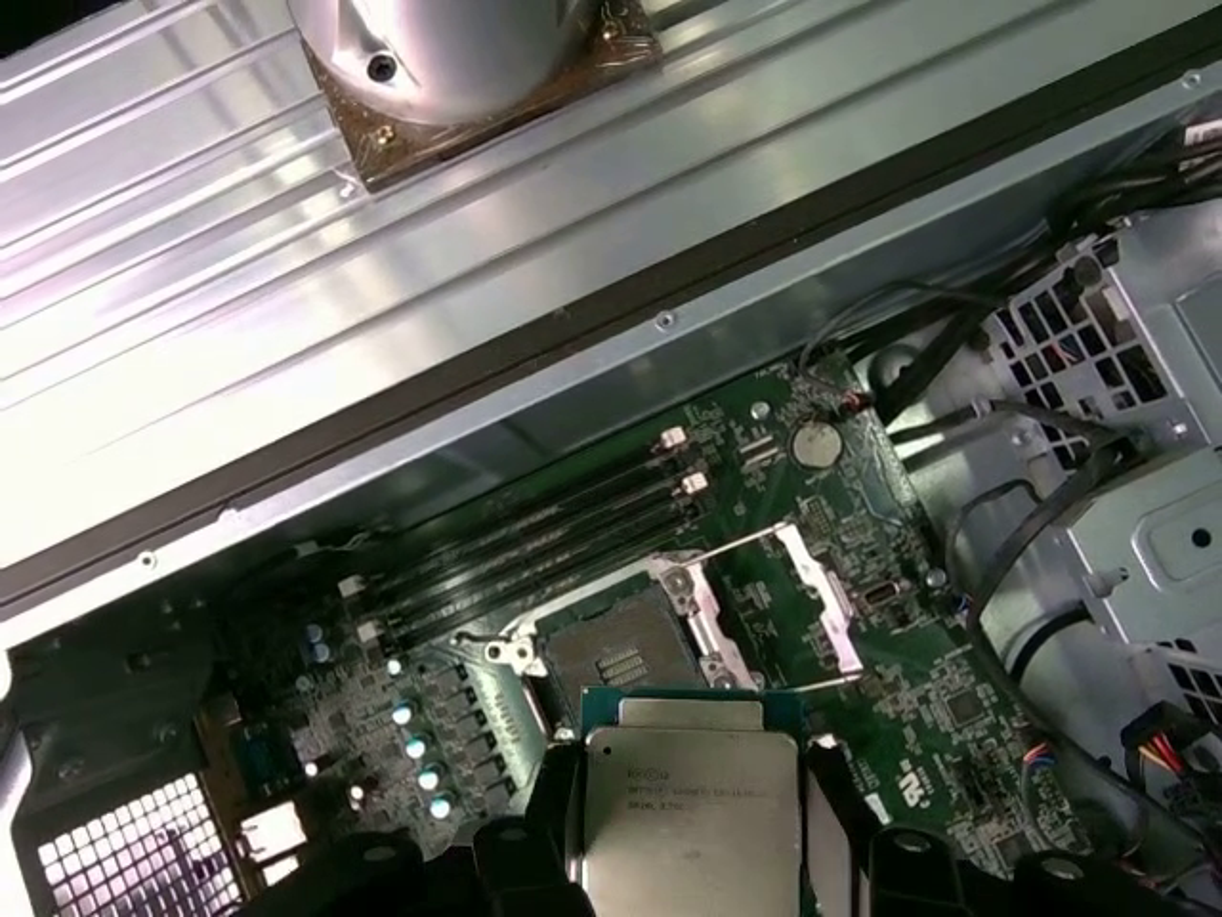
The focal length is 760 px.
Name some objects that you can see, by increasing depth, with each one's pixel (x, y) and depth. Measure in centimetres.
green computer motherboard: [768, 524], 32.0 cm
silver metal cylinder: [424, 62], 32.9 cm

